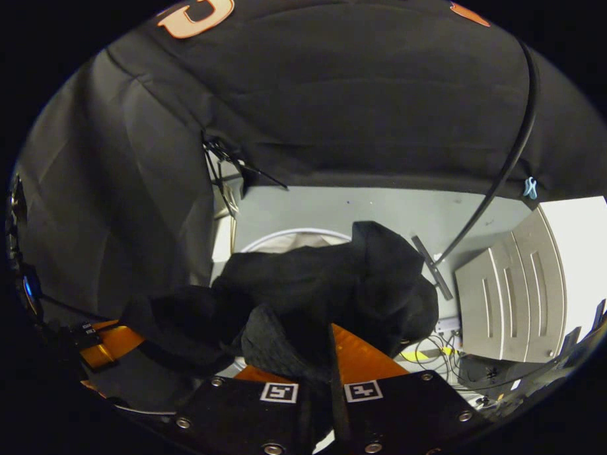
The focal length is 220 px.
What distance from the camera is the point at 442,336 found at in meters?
0.590

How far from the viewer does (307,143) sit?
896mm

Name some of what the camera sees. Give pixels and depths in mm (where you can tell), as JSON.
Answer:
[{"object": "garment", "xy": [345, 286]}, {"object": "black cable", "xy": [514, 155]}, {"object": "grey ribbed panel", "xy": [509, 299]}, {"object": "metal bracket", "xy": [432, 266], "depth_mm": 770}, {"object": "laundry hamper", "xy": [285, 236], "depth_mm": 468}]

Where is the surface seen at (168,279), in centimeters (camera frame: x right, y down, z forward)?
(-60.9, 25.6, 77.4)

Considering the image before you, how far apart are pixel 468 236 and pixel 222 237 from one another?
1.255m

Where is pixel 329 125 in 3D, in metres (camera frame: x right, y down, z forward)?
(0.104, -0.479, 0.768)

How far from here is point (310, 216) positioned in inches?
41.76

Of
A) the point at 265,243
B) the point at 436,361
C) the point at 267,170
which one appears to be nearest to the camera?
the point at 265,243

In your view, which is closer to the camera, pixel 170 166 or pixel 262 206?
pixel 170 166

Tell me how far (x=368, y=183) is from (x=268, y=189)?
0.584 metres

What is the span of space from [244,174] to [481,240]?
1.329 m

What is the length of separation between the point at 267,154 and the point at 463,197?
105.4 centimetres

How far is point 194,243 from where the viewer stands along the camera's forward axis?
3.097 ft

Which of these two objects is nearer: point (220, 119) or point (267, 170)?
point (220, 119)

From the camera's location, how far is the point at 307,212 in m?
1.078

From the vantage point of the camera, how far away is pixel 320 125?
783 mm

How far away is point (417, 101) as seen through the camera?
54.9 centimetres

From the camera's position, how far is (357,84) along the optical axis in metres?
0.554
